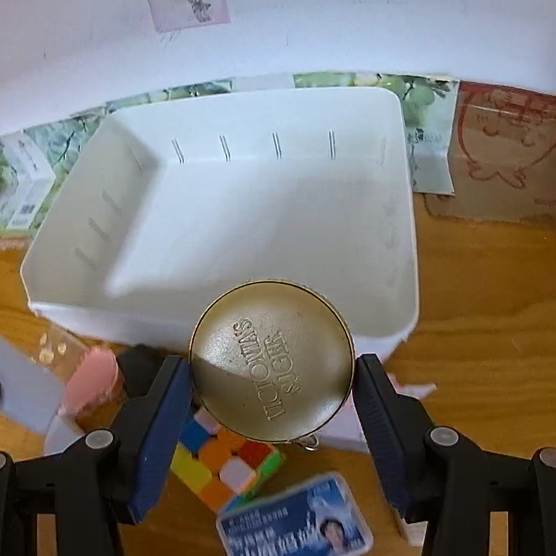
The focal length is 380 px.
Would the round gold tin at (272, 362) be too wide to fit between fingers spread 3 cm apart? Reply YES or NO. YES
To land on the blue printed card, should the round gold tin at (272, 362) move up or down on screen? down
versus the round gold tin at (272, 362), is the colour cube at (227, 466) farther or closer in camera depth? farther
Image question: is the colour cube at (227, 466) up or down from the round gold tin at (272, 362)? down
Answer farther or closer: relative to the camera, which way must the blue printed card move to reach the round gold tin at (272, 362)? closer
